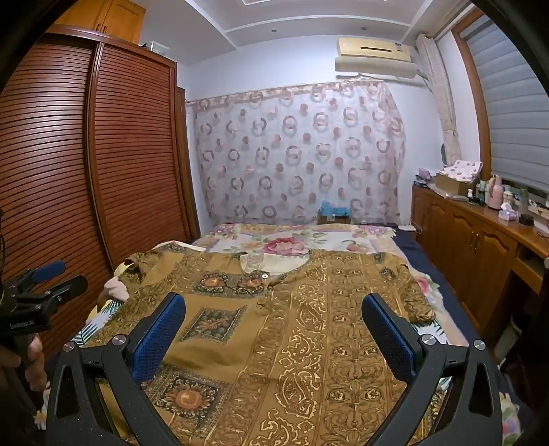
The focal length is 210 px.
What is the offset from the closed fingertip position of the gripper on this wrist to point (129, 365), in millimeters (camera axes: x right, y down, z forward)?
(-55, 12, -75)

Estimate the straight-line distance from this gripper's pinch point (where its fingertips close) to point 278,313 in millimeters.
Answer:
222

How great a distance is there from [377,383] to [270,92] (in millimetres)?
2361

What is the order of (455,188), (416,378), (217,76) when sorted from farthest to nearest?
1. (217,76)
2. (455,188)
3. (416,378)

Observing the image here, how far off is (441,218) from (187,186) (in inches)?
80.45

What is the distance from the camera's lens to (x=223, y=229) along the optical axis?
159.1 cm

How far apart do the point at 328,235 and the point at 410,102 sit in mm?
1729

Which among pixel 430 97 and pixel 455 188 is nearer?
pixel 455 188

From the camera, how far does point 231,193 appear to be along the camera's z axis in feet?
7.64

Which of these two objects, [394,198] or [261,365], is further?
[394,198]

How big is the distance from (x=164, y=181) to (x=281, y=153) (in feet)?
4.13

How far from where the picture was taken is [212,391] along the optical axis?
0.658ft

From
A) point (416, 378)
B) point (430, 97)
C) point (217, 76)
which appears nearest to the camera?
point (416, 378)

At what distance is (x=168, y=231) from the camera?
1.29 metres

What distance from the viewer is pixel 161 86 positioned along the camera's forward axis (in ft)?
3.31

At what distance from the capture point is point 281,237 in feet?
4.72

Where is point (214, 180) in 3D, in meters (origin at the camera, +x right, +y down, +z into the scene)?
(-0.687, -0.607, 2.318)

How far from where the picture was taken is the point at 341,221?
192.2cm

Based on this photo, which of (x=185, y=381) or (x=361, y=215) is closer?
(x=185, y=381)

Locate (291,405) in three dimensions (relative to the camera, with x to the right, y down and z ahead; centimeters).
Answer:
(1.8, 18.3, 17.3)

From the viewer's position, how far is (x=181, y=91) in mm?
1867

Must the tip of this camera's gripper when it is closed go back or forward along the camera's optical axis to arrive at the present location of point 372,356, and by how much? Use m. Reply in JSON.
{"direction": "forward", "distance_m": 0.090}

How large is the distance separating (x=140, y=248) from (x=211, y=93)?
1.93m

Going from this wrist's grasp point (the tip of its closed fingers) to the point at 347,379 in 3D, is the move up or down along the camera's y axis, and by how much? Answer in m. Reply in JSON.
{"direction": "down", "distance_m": 0.131}

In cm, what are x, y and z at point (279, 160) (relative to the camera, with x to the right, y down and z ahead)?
(4.6, -76.0, 211.4)

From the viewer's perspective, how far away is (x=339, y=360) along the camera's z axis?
0.23 metres

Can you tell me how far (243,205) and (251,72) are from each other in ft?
5.01
